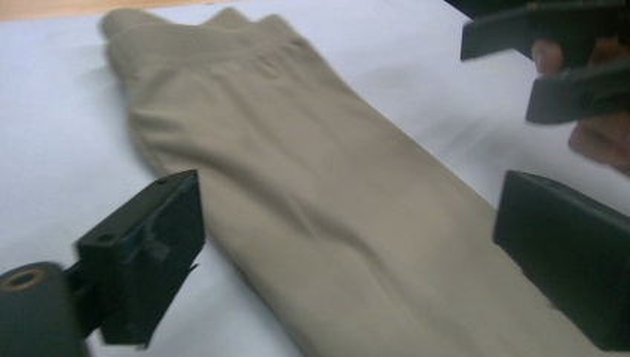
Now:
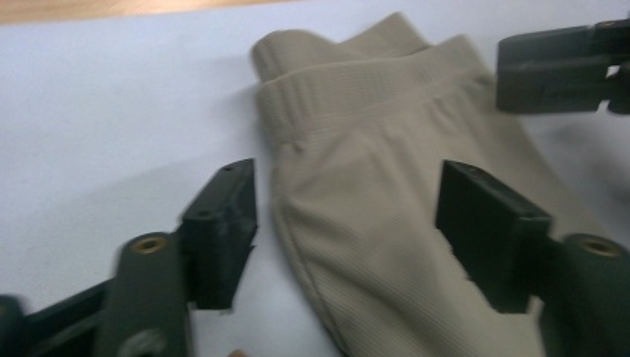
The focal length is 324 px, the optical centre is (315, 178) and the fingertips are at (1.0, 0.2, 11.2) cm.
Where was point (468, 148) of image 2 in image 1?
[293, 86]
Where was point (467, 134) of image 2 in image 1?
[288, 77]
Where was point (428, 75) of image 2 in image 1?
[250, 40]
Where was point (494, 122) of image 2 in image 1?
[311, 68]
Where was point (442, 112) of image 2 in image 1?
[265, 63]
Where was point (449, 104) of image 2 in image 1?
[271, 59]
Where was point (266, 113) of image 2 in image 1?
[113, 61]
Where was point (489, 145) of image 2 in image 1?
[312, 84]
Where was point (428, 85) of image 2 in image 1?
[251, 47]
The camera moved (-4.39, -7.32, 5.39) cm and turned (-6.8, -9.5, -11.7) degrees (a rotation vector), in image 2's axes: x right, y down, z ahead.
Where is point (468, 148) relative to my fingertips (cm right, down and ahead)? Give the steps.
In image 1: (293, 86)
Lens distortion: small
With the camera's turn undone = (293, 86) rotated by (6.8, 9.5, 11.7) degrees = (371, 45)
Disparity in y = 45 - 148 = -103 px
Pixels from centre = 45 - 178 = -133 px
Depth = (focal length * move down - pixels from centre * move ahead) / disparity = (324 * (-7.32) - (-133) * 5.39) / (-103) = (-2371.68 - (-716.87)) / (-103) = -1654.81 / (-103) = 16.1 cm
Right of the camera = (x - centre x) * depth / focal length = (468 - 315) * 16.1 / 324 = 7.6 cm
Down from the camera = (y - centre y) * depth / focal length = (148 - 178) * 16.1 / 324 = -1.5 cm
From the fingertips = (right, down, depth) - fingertips = (7.6, -1.5, 16.1) - (1.0, 0.2, 11.2) = (6.6, -1.7, 4.9) cm
Between the fingers? no
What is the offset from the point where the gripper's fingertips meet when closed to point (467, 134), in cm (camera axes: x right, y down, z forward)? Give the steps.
In image 1: (288, 77)
Lens distortion: small
With the camera's turn undone = (288, 77) rotated by (6.8, 9.5, 11.7) degrees = (368, 34)
Disparity in y = 34 - 134 = -100 px
Pixels from centre = 34 - 178 = -144 px
Depth = (focal length * move down - pixels from centre * move ahead) / disparity = (324 * (-7.32) - (-144) * 5.39) / (-100) = (-2371.68 - (-776.16)) / (-100) = -1595.52 / (-100) = 16.0 cm
Right of the camera = (x - centre x) * depth / focal length = (467 - 315) * 16.0 / 324 = 7.5 cm
Down from the camera = (y - centre y) * depth / focal length = (134 - 178) * 16.0 / 324 = -2.2 cm
From the fingertips = (right, down, depth) - fingertips = (7.5, -2.2, 16.0) - (1.0, 0.2, 11.2) = (6.5, -2.4, 4.8) cm
Between the fingers? no
